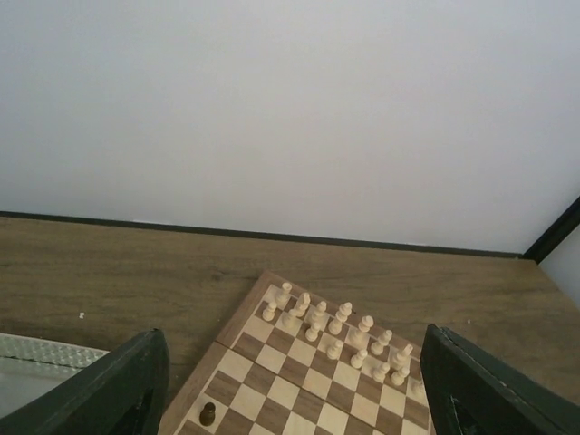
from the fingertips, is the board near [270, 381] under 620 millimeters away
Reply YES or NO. YES
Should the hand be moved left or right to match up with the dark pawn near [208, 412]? left
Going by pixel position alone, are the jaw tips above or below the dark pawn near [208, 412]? above
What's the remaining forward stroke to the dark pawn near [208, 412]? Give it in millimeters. approximately 159 millimeters
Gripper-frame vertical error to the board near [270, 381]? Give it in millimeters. 265 millimeters down
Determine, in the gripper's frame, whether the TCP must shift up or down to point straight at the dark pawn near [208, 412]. down
